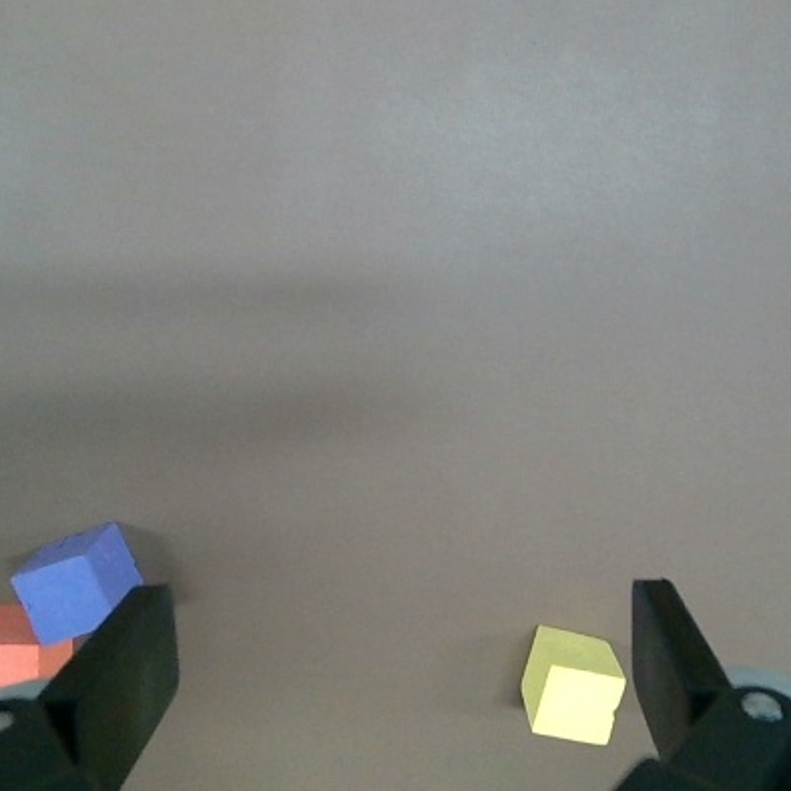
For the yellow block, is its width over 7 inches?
no
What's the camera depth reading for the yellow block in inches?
23.5 inches
